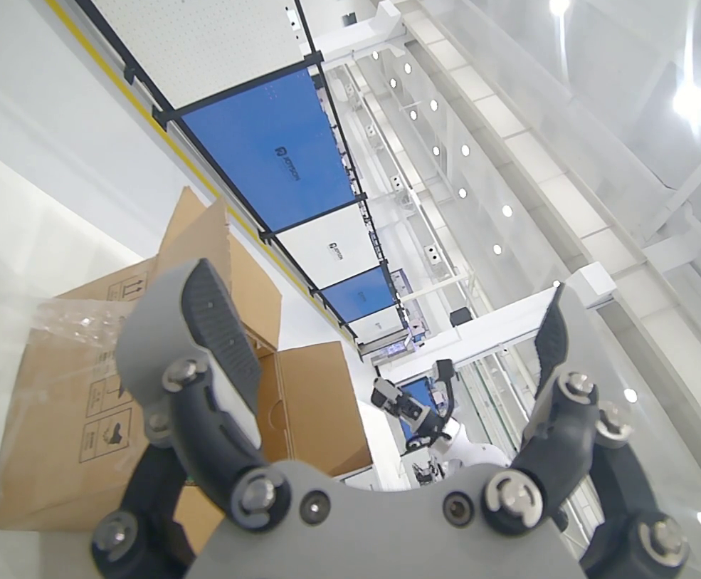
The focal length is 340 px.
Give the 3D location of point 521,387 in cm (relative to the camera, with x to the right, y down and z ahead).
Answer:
(355.1, 206.2, 685.7)

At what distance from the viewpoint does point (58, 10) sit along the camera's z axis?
64.31 inches

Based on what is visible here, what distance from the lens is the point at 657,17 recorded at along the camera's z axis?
3467 millimetres

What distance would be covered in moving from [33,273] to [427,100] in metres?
9.141

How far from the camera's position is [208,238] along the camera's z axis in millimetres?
331

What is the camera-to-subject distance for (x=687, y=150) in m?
4.056

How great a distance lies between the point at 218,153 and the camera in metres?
2.675

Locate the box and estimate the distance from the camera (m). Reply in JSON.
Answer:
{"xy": [63, 420], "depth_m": 0.316}

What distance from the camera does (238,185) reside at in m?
2.982

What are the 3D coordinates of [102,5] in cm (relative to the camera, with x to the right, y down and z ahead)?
(-134.1, -150.8, 173.7)

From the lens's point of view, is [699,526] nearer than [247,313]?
No

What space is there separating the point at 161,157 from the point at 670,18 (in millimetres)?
5893

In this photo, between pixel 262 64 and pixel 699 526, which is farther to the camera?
pixel 699 526

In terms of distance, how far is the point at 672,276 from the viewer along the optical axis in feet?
17.116

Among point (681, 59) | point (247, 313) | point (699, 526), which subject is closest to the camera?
point (247, 313)

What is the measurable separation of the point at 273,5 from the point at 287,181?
1.379 metres

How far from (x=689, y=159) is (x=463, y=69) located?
480.2 cm

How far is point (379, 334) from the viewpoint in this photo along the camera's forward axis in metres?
6.745
